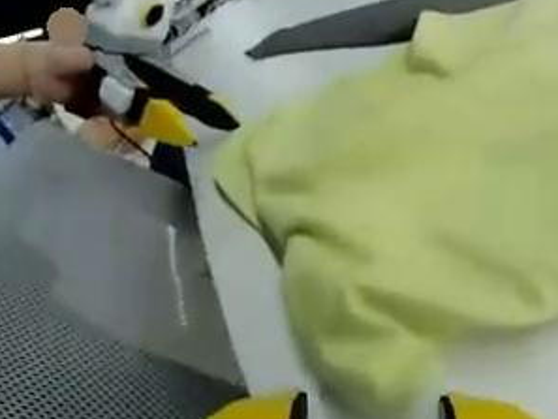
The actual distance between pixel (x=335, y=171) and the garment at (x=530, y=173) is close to 9.6 cm.
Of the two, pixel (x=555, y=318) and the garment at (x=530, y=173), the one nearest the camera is pixel (x=555, y=318).
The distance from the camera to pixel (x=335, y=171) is 20.1 cm.
